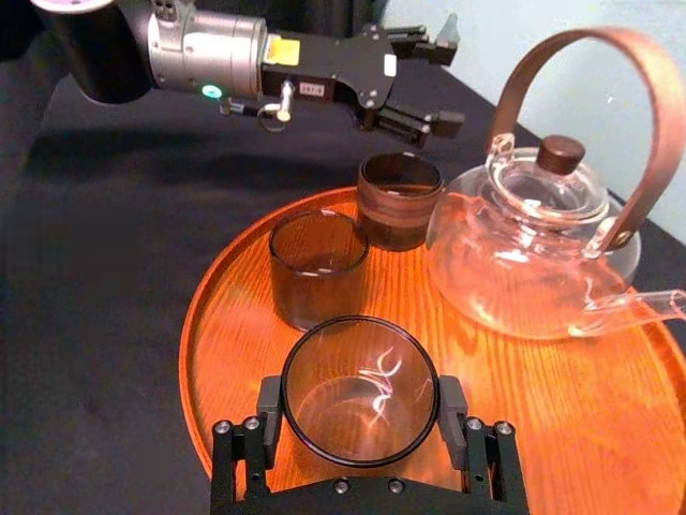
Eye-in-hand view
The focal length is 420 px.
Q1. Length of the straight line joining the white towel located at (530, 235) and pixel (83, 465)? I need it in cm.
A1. not in the image

Q2. distance camera pixel (596, 344)
I need it in cm.
A2. 29.8cm

